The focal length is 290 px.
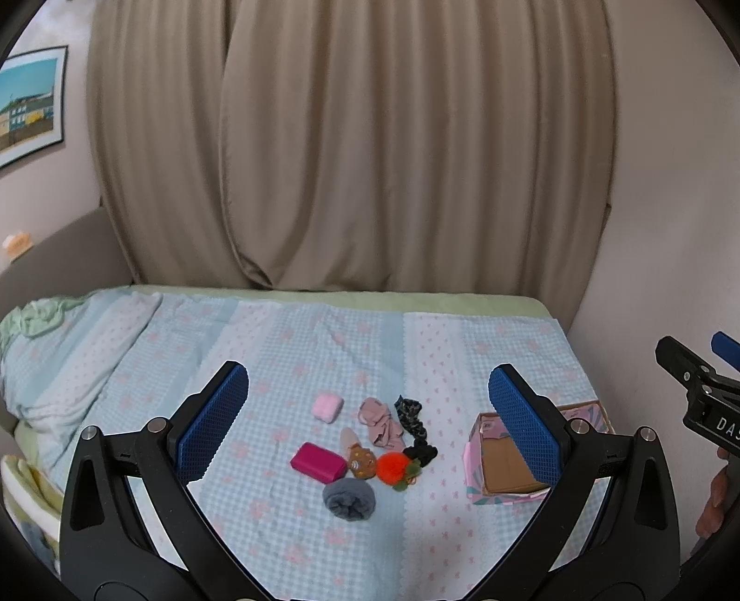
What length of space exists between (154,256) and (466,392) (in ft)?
4.366

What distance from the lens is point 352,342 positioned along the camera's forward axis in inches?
31.84

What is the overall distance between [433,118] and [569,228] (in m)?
0.588

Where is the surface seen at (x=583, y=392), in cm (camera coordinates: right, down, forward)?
(56.8, 25.3, 57.6)

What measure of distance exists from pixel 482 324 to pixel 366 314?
37.2cm

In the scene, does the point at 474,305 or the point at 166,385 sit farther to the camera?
the point at 474,305

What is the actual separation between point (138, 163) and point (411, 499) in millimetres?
1429

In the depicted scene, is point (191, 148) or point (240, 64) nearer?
point (240, 64)

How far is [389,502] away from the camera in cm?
43.0

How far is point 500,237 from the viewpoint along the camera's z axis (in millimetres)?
908

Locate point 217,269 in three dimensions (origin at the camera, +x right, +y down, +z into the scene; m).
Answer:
(-0.608, -0.120, 1.016)

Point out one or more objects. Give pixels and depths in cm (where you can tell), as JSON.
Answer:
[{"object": "light blue checked cover", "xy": [324, 334], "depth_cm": 83.7}, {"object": "rumpled blanket", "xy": [45, 352]}, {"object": "grey rolled sock", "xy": [349, 499], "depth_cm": 38.4}, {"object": "orange pom-pom", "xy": [394, 466], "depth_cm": 45.9}, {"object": "brown plush", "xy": [362, 459], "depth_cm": 47.6}, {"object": "open empty cardboard box", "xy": [505, 464], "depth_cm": 46.3}]

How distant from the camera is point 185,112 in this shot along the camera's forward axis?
68.2 cm

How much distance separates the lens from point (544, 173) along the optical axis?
0.758 metres

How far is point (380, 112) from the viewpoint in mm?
704

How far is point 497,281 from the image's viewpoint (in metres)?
1.005

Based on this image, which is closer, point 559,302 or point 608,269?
point 608,269

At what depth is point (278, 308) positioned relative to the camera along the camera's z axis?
3.114 feet
